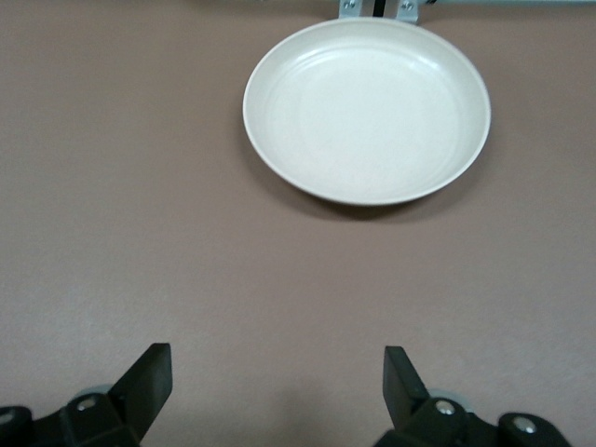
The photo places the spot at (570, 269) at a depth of 25.2cm.
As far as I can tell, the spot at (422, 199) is 28.1cm from the camera.
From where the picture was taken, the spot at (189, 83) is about 34.3cm away.
